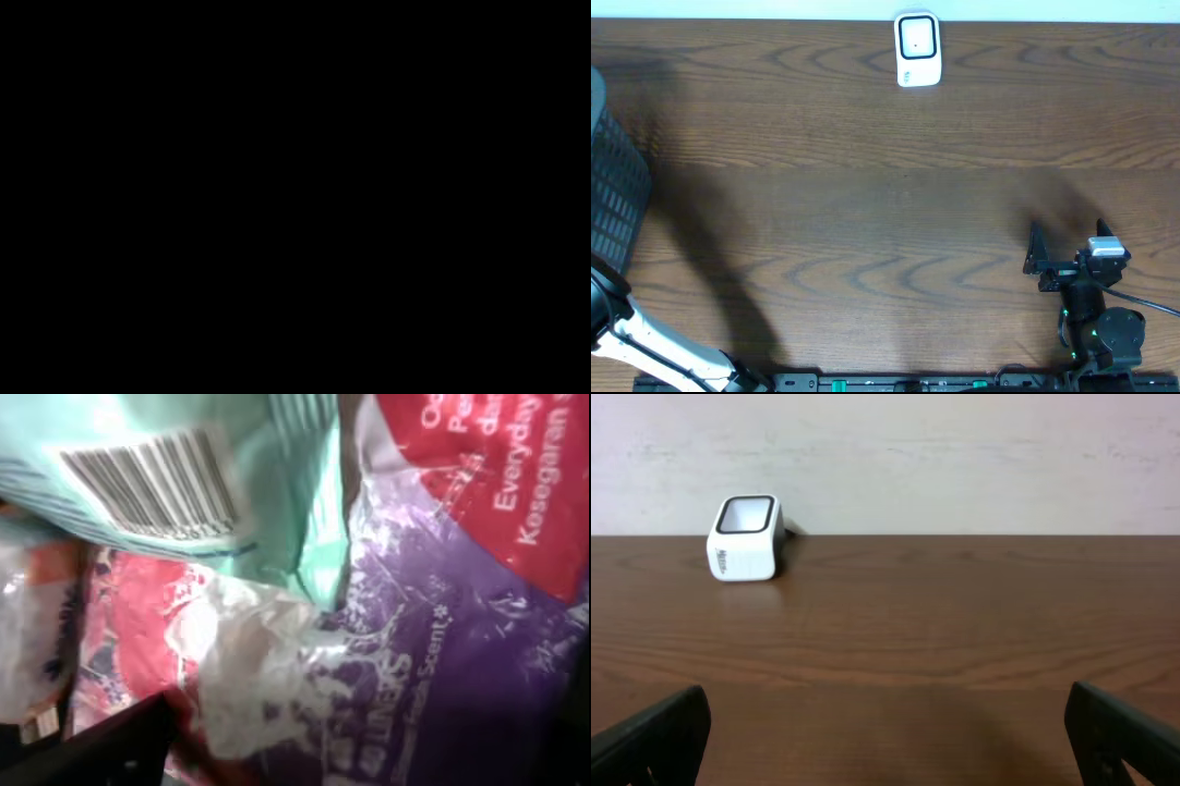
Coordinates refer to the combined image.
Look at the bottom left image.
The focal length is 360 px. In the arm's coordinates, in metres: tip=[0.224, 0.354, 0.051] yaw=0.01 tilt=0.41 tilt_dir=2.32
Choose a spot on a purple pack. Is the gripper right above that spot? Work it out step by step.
Purple pack: at (458, 611)
Spot straight below the gripper: (337, 716)
Offset right in the picture ≈ 0.029 m
Offset up in the picture ≈ 0.034 m
Picture right, in the arm's axes = (cos(yaw), sin(yaw)) = (cos(0.01), sin(0.01)) = (1.000, 0.010)
Picture up, in the arm's axes = (-sin(yaw), cos(yaw)) = (-0.010, 1.000)
Move = offset right · picture right + offset up · picture up = 0.029 · (1.000, 0.010) + 0.034 · (-0.010, 1.000) = (0.029, 0.034) m
Goal = tip + move = (0.224, 0.354) + (0.029, 0.034) = (0.253, 0.388) m
Length of the move = √(0.029² + 0.034²) = 0.045 m
Lined up (within 0.02 m)? 0.045 ≥ 0.02, so no
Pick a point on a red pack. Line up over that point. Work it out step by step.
Red pack: at (131, 621)
Spot straight below the gripper: (337, 716)
Offset right in the picture ≈ -0.054 m
Offset up in the picture ≈ 0.026 m
Picture right, in the arm's axes = (cos(yaw), sin(yaw)) = (cos(0.01), sin(0.01)) = (1.000, 0.010)
Picture up, in the arm's axes = (-sin(yaw), cos(yaw)) = (-0.010, 1.000)
Move = offset right · picture right + offset up · picture up = -0.054 · (1.000, 0.010) + 0.026 · (-0.010, 1.000) = (-0.054, 0.025) m
Goal = tip + move = (0.224, 0.354) + (-0.054, 0.025) = (0.170, 0.379) m
Length of the move = √((-0.054)² + 0.025²) = 0.060 m
Lined up already (within 0.02 m)? 0.060 ≥ 0.02, so no
